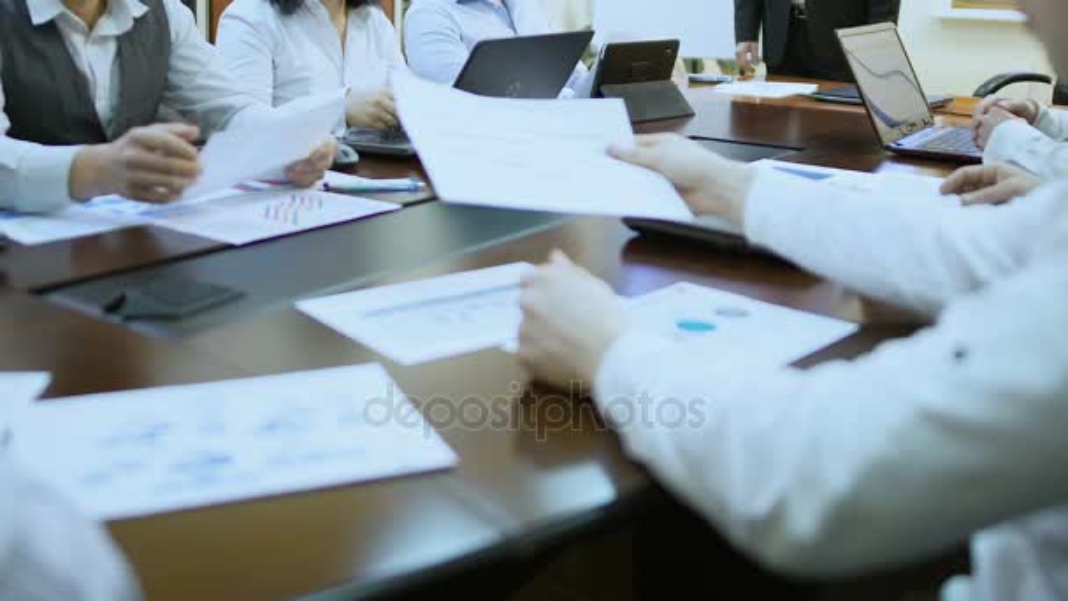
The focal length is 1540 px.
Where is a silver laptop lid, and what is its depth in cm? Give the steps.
Position in the image: (886, 81)
Edge pixels: (861, 27), (910, 134)
Apparent span = sqrt((910 - 861)^2 + (134 - 27)^2) = 118 px
Physical span: about 18.9 cm
Distance from the camera = focal length * physical span / apparent span = 1540 * 18.9 / 118 = 246.7 cm
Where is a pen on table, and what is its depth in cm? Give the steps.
Position in the image: (376, 187)
Edge pixels: (324, 188), (422, 185)
Apparent span = sqrt((422 - 324)^2 + (188 - 185)^2) = 98 px
Physical span: about 13.0 cm
Distance from the camera = focal length * physical span / apparent span = 1540 * 13.0 / 98 = 204.3 cm
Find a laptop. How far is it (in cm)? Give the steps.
Position in the image: (496, 79)
Edge pixels: (352, 146), (592, 34)
Apparent span = sqrt((592 - 352)^2 + (146 - 34)^2) = 265 px
Physical span: about 39.8 cm
Distance from the camera = focal length * physical span / apparent span = 1540 * 39.8 / 265 = 231.3 cm
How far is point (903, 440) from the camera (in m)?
1.109
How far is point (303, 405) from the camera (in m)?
1.326
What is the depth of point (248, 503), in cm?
121.2
